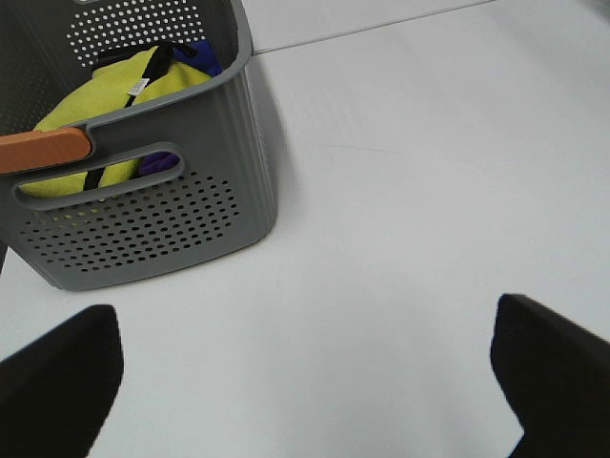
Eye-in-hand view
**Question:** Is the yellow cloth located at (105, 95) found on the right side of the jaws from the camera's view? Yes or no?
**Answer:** no

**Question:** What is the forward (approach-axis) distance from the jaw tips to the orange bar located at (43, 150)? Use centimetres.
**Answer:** 18.4 centimetres

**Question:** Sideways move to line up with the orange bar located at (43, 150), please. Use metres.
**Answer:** 0.156 metres to the left

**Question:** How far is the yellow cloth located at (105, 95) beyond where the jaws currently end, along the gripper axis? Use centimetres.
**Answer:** 37.3 centimetres

